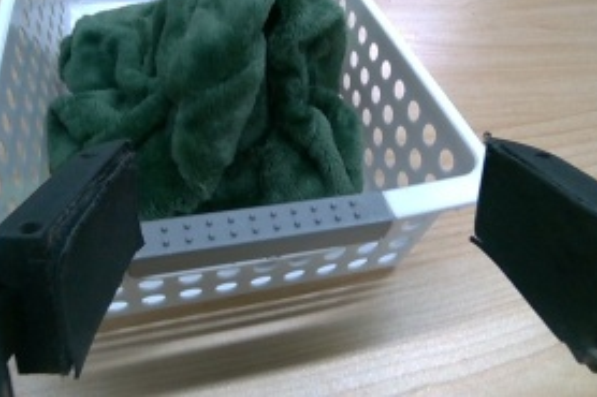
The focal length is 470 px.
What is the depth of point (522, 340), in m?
0.198
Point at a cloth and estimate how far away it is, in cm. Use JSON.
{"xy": [200, 69], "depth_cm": 16.5}
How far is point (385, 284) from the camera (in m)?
0.210
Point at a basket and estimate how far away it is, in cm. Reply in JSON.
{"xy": [254, 250], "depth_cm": 13.8}
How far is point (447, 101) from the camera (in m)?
0.183
